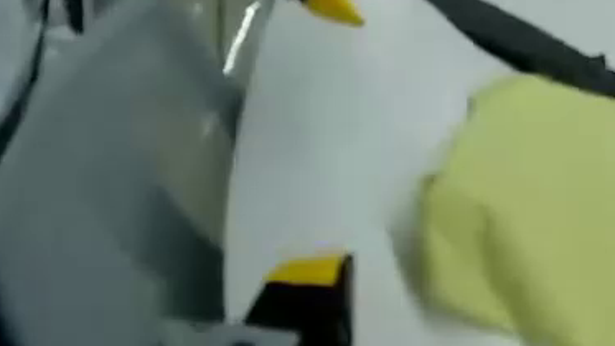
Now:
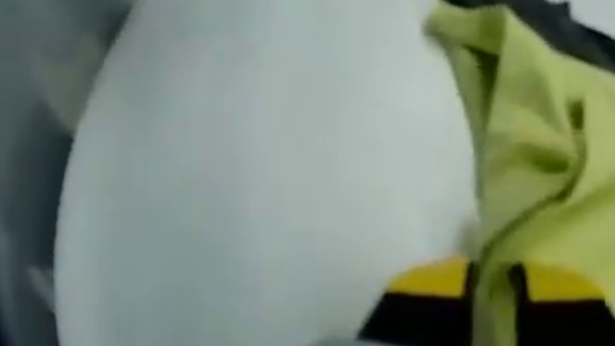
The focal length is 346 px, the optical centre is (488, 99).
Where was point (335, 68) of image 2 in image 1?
[454, 131]
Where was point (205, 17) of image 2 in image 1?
[327, 101]
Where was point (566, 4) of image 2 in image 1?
[602, 56]
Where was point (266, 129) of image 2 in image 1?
[419, 179]
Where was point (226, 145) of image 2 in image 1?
[392, 194]
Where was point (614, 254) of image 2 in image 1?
out of view
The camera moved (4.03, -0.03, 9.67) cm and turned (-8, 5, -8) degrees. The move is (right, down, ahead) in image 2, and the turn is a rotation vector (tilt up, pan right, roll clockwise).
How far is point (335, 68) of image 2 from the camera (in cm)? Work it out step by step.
Same point in image 1: (454, 131)
Lens distortion: too large to triangulate
Depth ≈ 20.5 cm
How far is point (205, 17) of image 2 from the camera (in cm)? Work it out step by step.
Same point in image 1: (327, 101)
Lens distortion: too large to triangulate
Depth ≈ 19.5 cm
